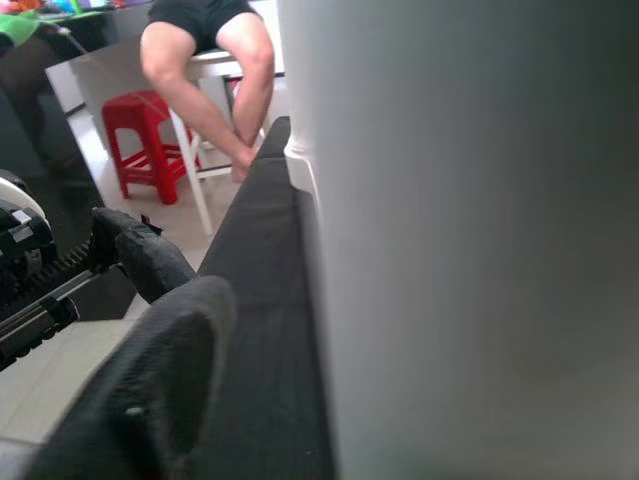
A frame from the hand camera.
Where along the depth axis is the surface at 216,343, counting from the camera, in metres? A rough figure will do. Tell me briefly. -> 0.07m.
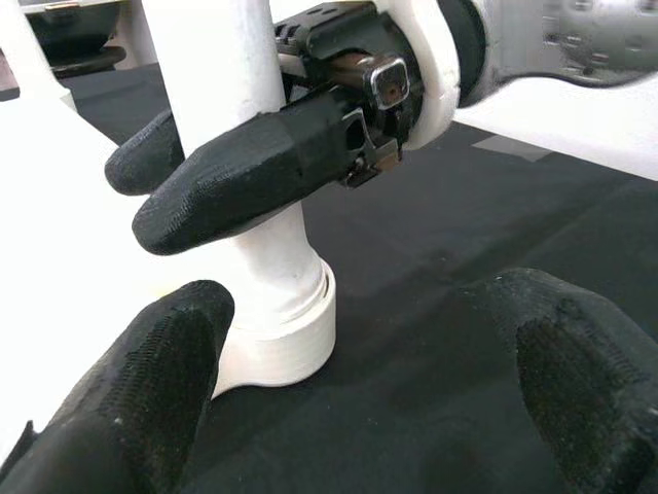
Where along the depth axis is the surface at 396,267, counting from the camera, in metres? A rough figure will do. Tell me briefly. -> 0.30m.
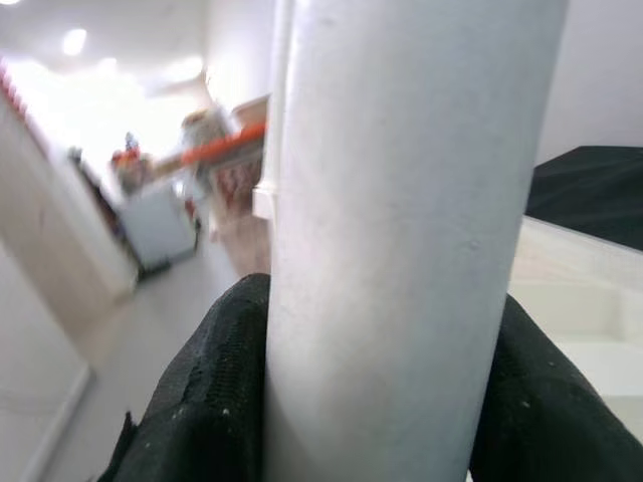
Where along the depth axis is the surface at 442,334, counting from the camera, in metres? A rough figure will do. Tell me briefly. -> 0.06m.
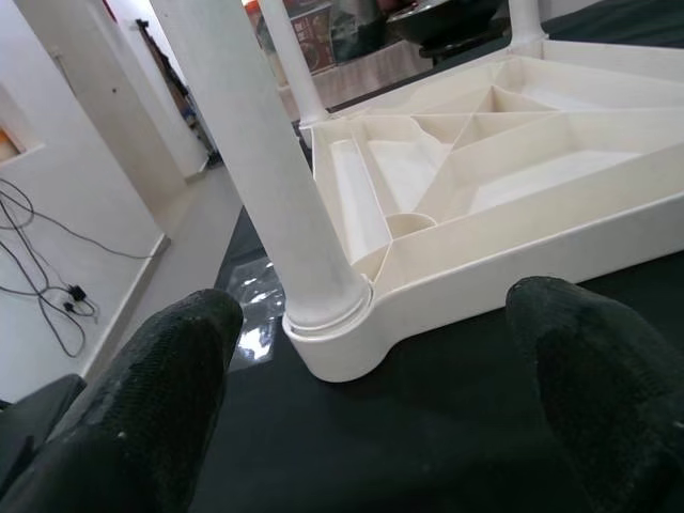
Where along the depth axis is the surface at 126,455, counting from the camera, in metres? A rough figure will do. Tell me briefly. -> 0.06m.
